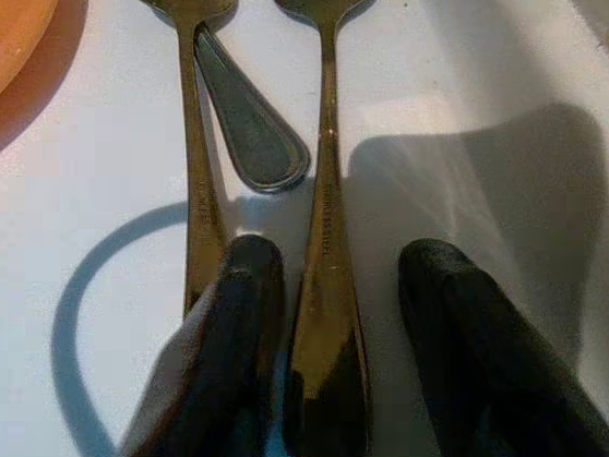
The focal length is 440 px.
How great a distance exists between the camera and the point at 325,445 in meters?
0.09

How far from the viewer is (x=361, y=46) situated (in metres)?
0.14

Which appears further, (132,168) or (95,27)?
(95,27)

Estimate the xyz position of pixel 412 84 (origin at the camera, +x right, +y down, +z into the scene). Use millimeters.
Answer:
(31, -42, 129)

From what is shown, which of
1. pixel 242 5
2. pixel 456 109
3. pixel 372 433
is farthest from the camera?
pixel 242 5

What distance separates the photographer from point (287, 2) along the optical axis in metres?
0.15

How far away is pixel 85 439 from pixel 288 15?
135 mm

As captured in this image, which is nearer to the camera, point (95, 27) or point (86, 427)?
point (86, 427)

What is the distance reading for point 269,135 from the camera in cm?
12.5

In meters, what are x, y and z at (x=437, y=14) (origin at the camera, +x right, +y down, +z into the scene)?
(0.040, -0.065, 0.133)

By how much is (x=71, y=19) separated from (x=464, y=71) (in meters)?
0.14

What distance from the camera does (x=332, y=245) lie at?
4.16 inches

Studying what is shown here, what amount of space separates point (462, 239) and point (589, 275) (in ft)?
0.09

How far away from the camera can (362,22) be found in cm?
14.2

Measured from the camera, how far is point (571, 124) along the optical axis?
9.5cm

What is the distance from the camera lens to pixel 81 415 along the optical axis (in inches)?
3.75

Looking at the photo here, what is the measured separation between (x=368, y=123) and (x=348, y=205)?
2.7 centimetres

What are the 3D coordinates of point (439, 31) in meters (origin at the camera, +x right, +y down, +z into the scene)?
(0.041, -0.059, 0.132)

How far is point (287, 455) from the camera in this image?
88mm

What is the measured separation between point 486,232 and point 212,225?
6.8 centimetres

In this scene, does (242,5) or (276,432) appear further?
(242,5)

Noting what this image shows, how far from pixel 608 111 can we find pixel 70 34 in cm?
16.3

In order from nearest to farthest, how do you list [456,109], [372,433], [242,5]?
[372,433] → [456,109] → [242,5]
